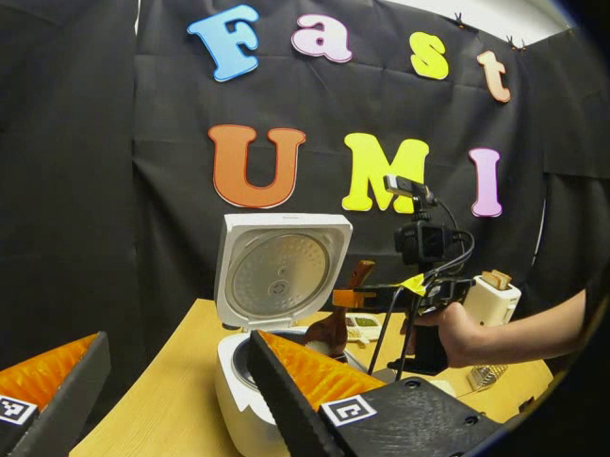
Prompt: does the desk at (x=173, y=429) sit closer to the lens than the spot at (x=332, y=24) does
Response: yes

Prompt: does the spot at (x=125, y=240) sit closer to the lens than the spot at (x=226, y=269) does
Response: no

Prompt: does the spot at (x=83, y=321) sit closer to the lens than the spot at (x=240, y=48) does
Response: yes

Prompt: Tell me the distance from the viewpoint to the spot at (x=211, y=14).
Response: ~775 mm

Prompt: Distance of the desk at (x=173, y=429) relative to the spot at (x=211, y=14)?
Response: ~1307 mm

Prompt: Judge whether the spot at (x=175, y=120) lies more than 500 mm away from the camera.
Response: yes

